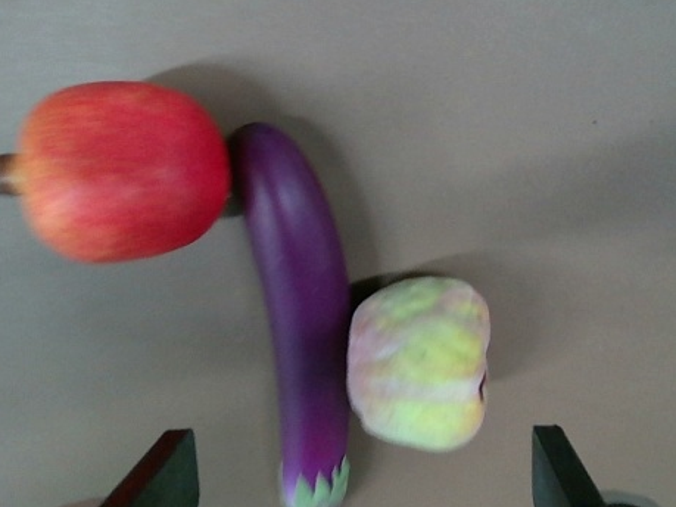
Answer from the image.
Edge to edge, how wide is the peach-like fruit?
approximately 61 mm
How far do you reckon the peach-like fruit at pixel (419, 361) is from the eggplant at pixel (296, 301)?
approximately 61 mm
Where along the depth axis is the peach-like fruit, counting from the camera?
approximately 240 mm
